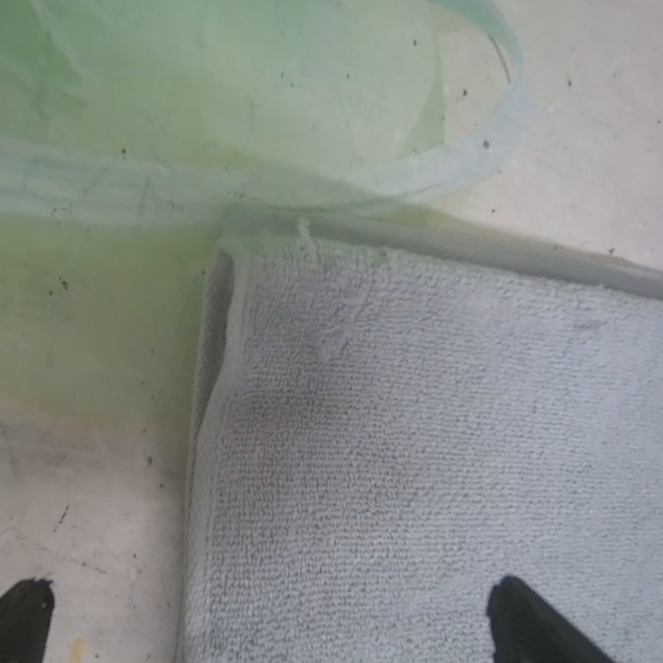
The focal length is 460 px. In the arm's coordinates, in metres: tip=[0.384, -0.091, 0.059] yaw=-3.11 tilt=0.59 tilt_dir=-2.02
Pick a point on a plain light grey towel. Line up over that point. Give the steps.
Plain light grey towel: pixel (456, 426)
Spot straight below the gripper: (232, 552)
Offset right in the image ≈ 0.071 m
Offset up in the image ≈ 0.030 m
Image right, in the arm's axes = (cos(yaw), sin(yaw)) = (cos(-3.11), sin(-3.11)) = (-1.000, -0.032)
Image up, in the arm's axes = (-sin(yaw), cos(yaw)) = (0.032, -1.000)
Move = offset right × image right + offset up × image up = 0.071 × (-1.000, -0.032) + 0.030 × (0.032, -1.000) = (-0.070, -0.032) m
Goal = tip + move = (0.384, -0.091) + (-0.070, -0.032) = (0.314, -0.123) m
Length of the move = √((-0.070)² + (-0.032)²) = 0.077 m
Lined up to begin with (within 0.02 m)? 0.077 ≥ 0.02, so no
